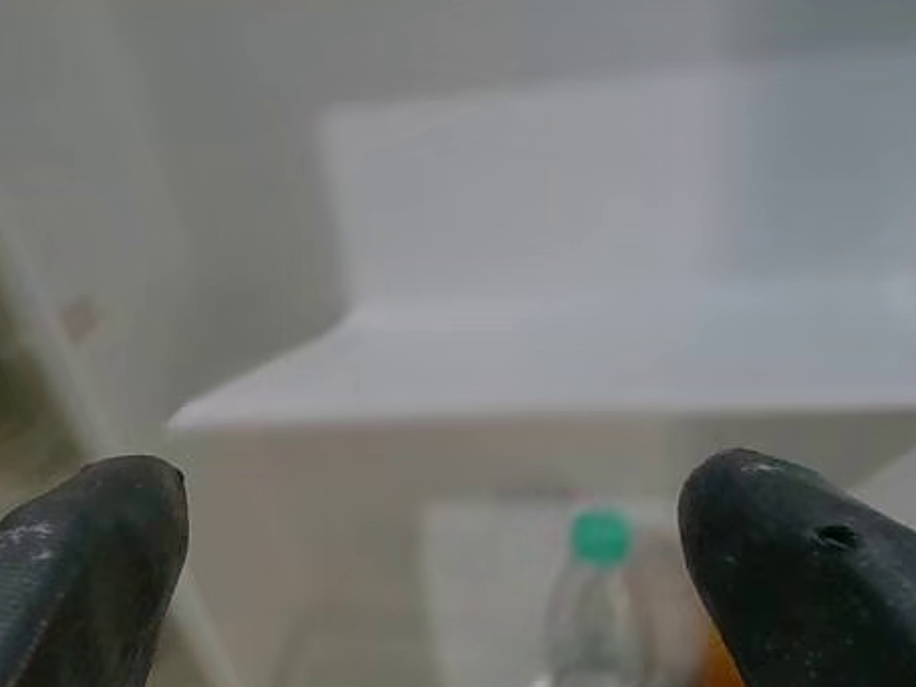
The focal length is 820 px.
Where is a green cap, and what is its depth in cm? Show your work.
Position in the image: (598, 530)
Edges: (570, 538), (631, 538)
Span in pixels = 631 - 570 = 61 px
Real span: about 2.8 cm
Depth = focal length * real span / span in pixels = 820 * 2.8 / 61 = 37.6 cm
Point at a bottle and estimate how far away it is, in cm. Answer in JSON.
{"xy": [594, 641], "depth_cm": 44.5}
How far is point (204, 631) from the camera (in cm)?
42.1
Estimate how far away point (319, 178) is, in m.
0.311
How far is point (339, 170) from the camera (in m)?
0.309
